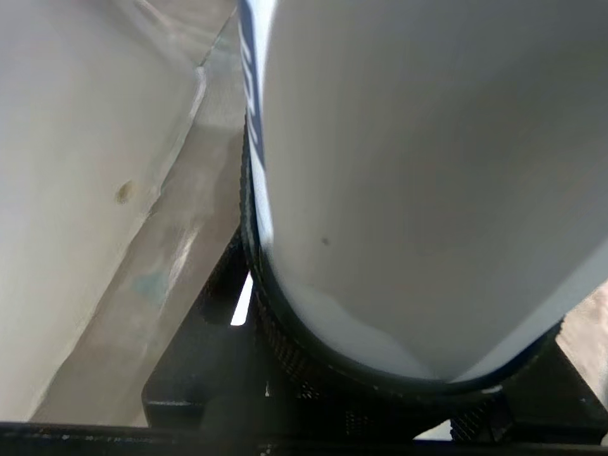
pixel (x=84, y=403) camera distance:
12.2 inches
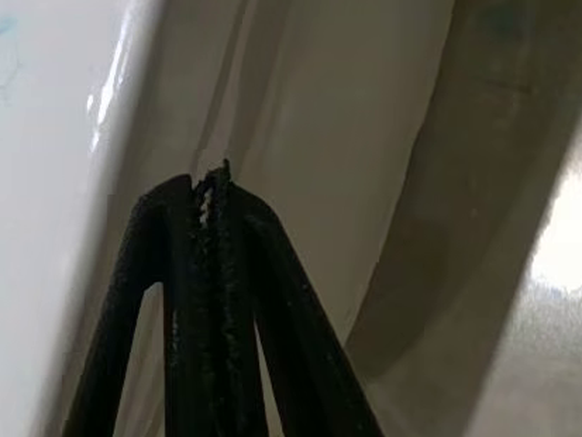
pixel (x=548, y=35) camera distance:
22.6 inches
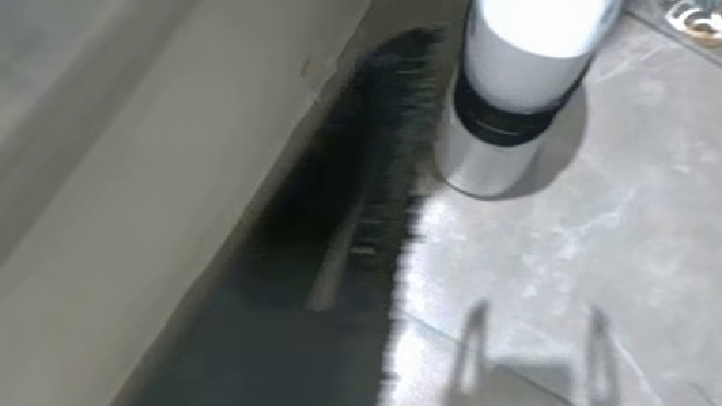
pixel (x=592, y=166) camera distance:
21.5 inches
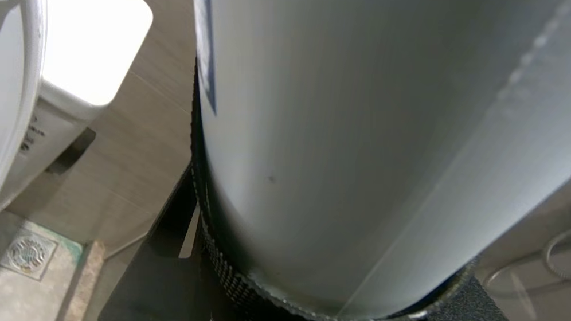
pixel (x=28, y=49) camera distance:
8.2 inches
